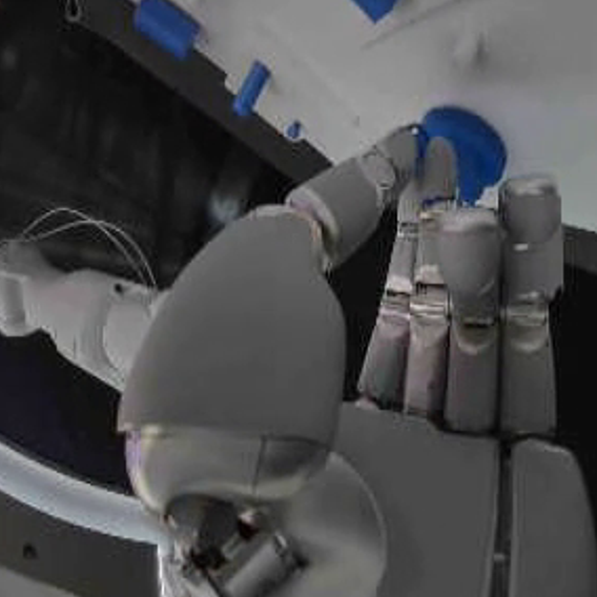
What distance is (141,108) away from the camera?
590 mm

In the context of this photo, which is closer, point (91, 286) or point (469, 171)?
point (469, 171)

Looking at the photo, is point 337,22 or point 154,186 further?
point 154,186

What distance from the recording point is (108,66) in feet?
1.542

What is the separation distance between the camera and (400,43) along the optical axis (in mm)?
109

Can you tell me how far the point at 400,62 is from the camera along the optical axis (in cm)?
12.0

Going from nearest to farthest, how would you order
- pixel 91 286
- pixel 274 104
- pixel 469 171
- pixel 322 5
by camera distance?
pixel 322 5
pixel 469 171
pixel 274 104
pixel 91 286

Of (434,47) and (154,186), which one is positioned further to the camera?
(154,186)

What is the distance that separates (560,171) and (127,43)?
623 mm

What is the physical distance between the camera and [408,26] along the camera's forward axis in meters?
0.096

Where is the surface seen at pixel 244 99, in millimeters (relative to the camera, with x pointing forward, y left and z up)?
(194, 45, 119)

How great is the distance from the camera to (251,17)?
0.521 feet

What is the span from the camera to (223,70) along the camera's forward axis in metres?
0.284

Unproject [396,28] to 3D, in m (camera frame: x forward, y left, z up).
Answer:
(0.100, -0.042, 0.099)

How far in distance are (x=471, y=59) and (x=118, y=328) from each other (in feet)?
1.163

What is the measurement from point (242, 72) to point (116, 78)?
19.93 inches

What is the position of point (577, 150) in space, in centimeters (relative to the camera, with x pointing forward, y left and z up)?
(8.4, -13.2, 5.3)

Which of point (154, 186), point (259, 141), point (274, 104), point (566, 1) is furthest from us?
point (154, 186)

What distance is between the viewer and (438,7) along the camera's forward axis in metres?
0.075

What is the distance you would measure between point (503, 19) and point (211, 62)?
12.37 inches

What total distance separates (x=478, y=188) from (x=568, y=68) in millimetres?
91

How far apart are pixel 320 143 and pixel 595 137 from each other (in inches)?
10.40

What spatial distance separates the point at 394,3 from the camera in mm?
71
